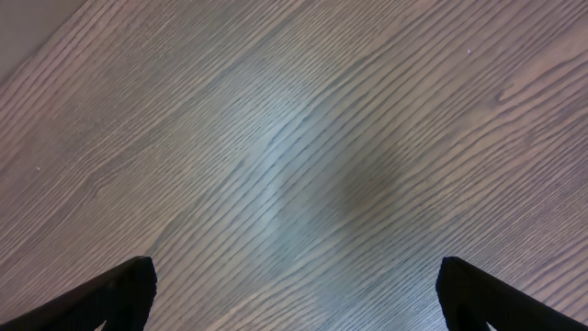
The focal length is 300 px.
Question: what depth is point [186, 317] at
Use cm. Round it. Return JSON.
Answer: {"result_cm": 34}

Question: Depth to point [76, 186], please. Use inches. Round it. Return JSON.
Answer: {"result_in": 13}

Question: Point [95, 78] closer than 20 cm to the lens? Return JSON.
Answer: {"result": false}

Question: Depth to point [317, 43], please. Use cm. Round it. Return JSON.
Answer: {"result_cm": 31}

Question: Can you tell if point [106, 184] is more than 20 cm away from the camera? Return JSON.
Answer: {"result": true}

